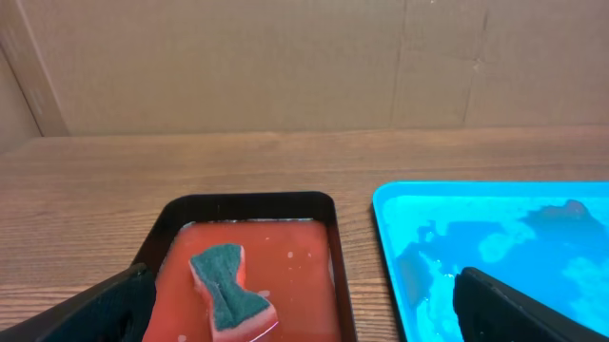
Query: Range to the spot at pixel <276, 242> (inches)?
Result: Somewhere near 13.4 in.
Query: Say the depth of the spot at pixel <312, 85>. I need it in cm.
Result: Roughly 57.9 cm.
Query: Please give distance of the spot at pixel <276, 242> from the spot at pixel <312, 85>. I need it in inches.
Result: Just about 13.5 in.
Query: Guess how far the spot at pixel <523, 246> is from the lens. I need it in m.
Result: 0.326 m from the camera.
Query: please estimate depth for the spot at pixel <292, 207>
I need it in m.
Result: The depth is 0.359 m.
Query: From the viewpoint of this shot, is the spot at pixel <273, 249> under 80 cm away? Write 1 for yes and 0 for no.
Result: 1
